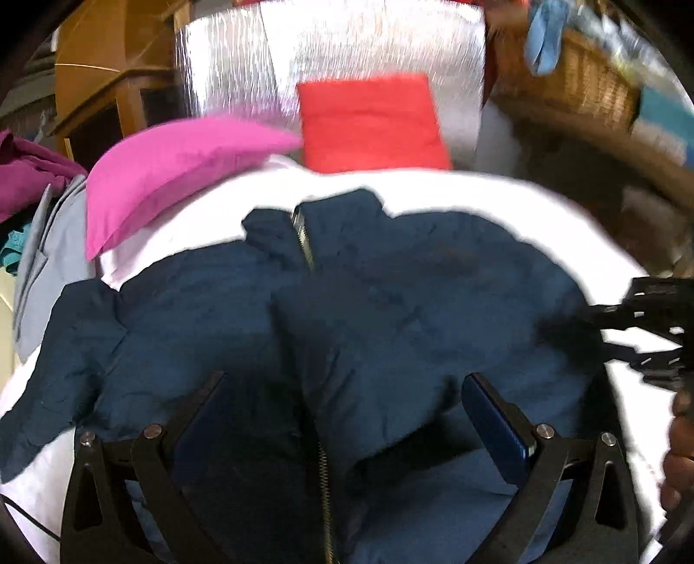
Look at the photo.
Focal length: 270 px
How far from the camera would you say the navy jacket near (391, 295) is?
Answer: Looks like 22.0 cm.
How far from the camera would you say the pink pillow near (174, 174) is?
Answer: Looks like 30.6 cm.
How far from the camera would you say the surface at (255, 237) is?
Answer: Looks like 29.3 cm.
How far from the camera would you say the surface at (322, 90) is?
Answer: Looks like 60.2 cm.
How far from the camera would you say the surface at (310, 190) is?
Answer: Looks like 47.4 cm.
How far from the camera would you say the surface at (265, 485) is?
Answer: Looks like 12.8 cm.
